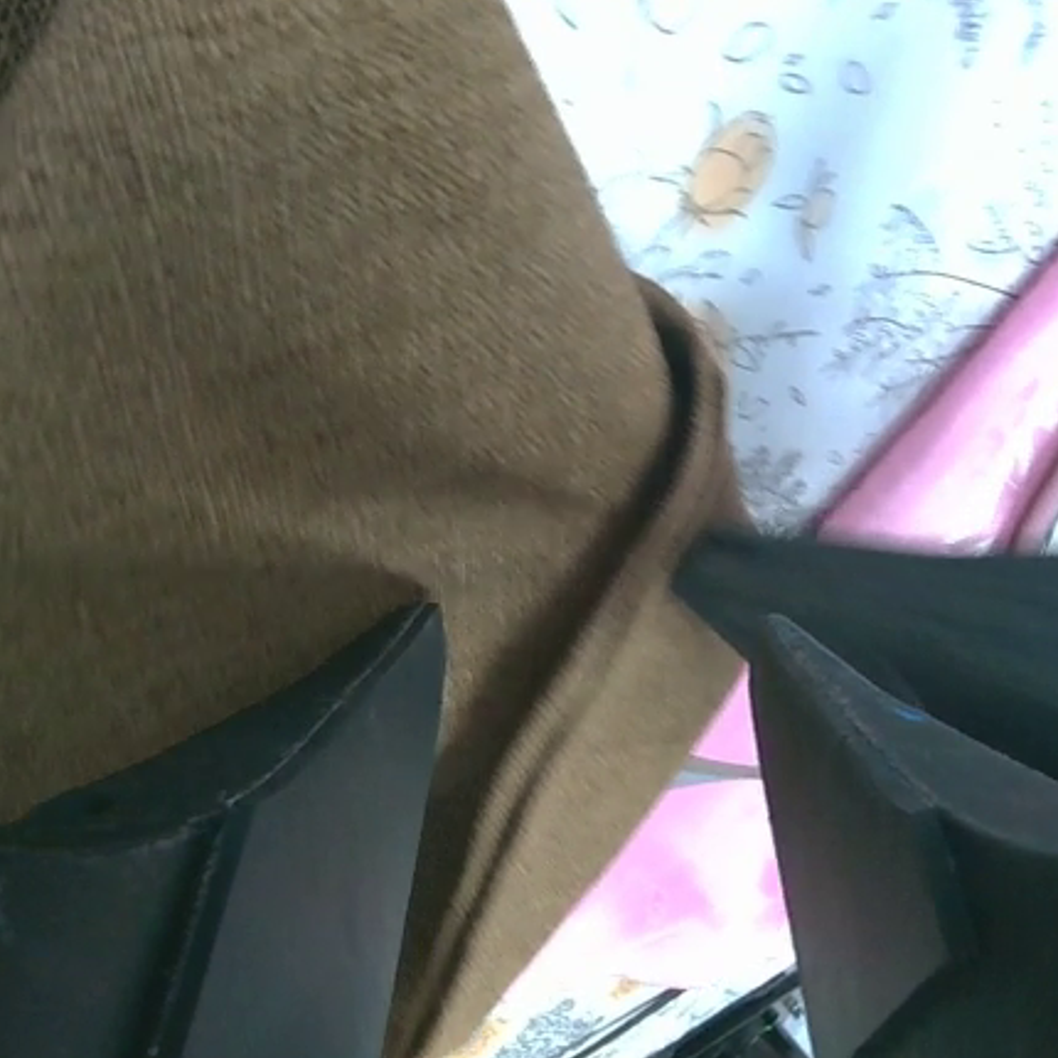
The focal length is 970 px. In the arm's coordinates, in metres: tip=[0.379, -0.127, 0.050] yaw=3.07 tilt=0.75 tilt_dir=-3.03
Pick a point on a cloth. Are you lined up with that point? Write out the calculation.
Cloth: pixel (244, 330)
Going straight down, the gripper lands at: (539, 584)
Error right in the image ~ -0.035 m
Error up in the image ~ 0.063 m
Image right, in the arm's axes = (cos(yaw), sin(yaw)) = (cos(3.07), sin(3.07)) = (-0.997, 0.072)
Image up, in the arm's axes = (-sin(yaw), cos(yaw)) = (-0.072, -0.997)
Move = error right * image right + error up * image up = -0.035 * (-0.997, 0.072) + 0.063 * (-0.072, -0.997) = (0.030, -0.065) m
Target = tip + move = (0.379, -0.127) + (0.030, -0.065) = (0.409, -0.192) m
Length of the move = sqrt(0.030**2 + (-0.065)**2) = 0.072 m
Lined up (within 0.02 m)? 0.072 >= 0.02, so no
